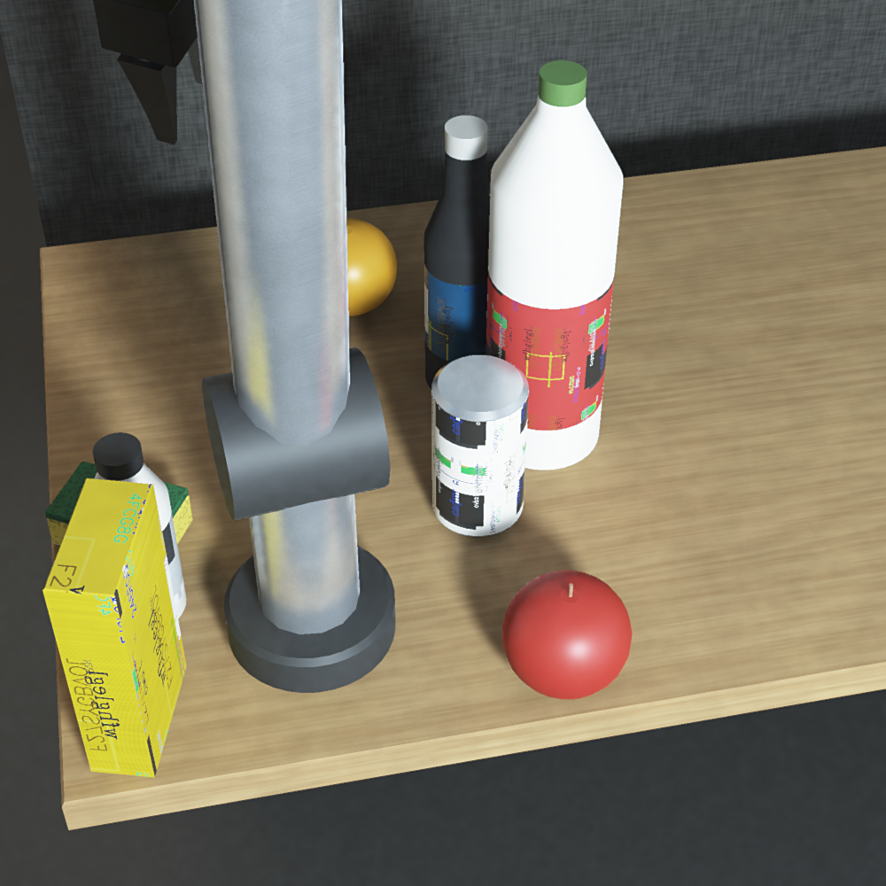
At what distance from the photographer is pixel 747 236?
1396 mm

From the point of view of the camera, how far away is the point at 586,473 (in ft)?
3.888

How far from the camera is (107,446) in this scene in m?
0.993

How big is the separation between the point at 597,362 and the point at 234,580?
30.1 cm

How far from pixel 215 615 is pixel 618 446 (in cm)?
33.4

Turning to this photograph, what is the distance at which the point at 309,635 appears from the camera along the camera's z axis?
1.029 metres

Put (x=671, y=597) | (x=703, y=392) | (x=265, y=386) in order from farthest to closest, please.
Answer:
(x=703, y=392) > (x=671, y=597) > (x=265, y=386)

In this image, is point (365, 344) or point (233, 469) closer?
point (233, 469)

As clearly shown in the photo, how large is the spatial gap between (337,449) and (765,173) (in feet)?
2.312

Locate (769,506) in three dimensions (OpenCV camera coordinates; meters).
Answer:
(0.239, 0.046, 1.161)

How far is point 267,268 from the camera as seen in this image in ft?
2.634

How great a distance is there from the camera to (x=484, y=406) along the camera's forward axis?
1058 millimetres

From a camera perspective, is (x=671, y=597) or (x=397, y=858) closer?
(x=671, y=597)

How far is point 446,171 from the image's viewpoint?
1.120 m

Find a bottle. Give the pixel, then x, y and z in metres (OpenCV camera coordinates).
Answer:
(555,265), at (0.074, -0.118, 1.054)

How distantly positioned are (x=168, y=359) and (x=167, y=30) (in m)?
0.326

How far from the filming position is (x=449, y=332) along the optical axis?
3.924 feet

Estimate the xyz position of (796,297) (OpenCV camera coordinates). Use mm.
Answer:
(297, -123, 1335)
